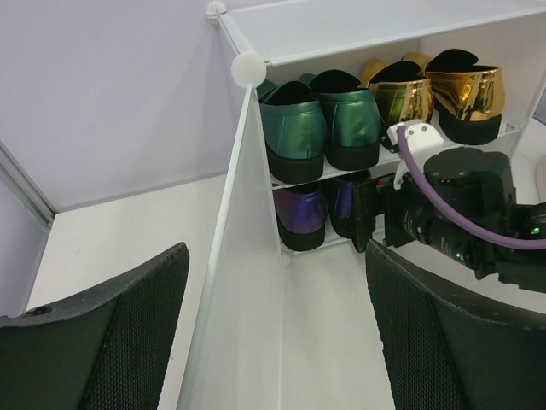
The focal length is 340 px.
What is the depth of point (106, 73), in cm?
58.0
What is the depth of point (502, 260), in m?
0.300
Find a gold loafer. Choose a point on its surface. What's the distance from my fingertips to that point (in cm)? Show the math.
Where the fingertips would meet: at (273, 248), depth ~ 14.9 cm
Gold loafer: at (467, 89), depth ~ 45.5 cm
Ahead = object depth - fingertip depth = 45.5 - 14.9 = 30.6 cm
Right of the fingertips ~ 26.2 cm
Down from the fingertips ~ -18.0 cm
Distance = sqrt(ahead**2 + right**2 + down**2) = sqrt(30.6**2 + 26.2**2 + (-18.0)**2) = 44.1 cm
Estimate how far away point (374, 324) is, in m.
0.470
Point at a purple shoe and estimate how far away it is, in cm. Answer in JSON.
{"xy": [300, 205], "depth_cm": 50.3}
